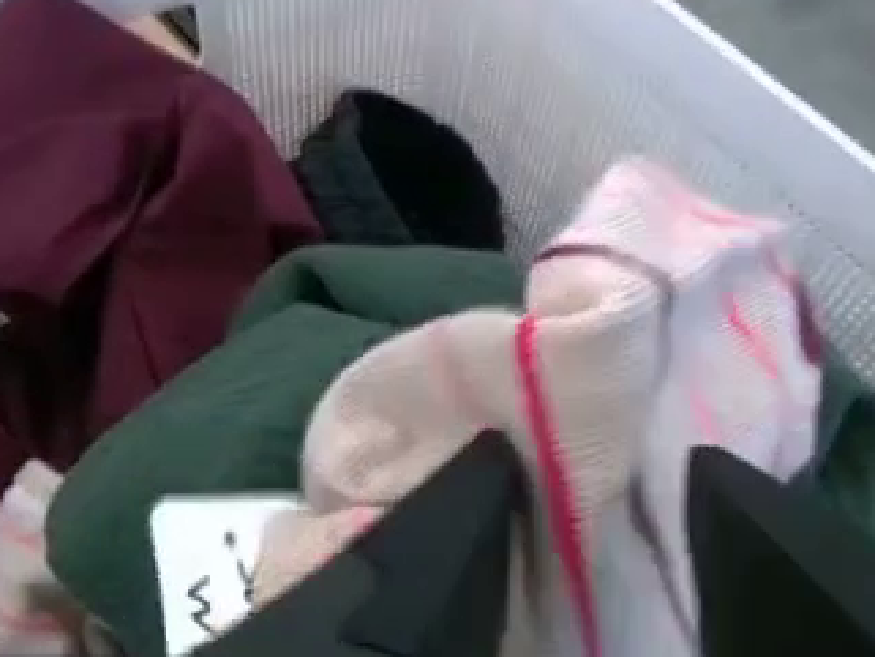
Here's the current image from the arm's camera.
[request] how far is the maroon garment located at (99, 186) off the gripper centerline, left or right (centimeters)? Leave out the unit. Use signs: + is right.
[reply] -11.7
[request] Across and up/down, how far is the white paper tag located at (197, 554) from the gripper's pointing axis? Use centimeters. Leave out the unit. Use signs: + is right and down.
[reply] -6.3, 2.9
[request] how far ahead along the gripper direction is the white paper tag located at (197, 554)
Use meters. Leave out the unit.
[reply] 0.032
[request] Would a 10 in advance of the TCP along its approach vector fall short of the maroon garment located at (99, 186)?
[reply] no
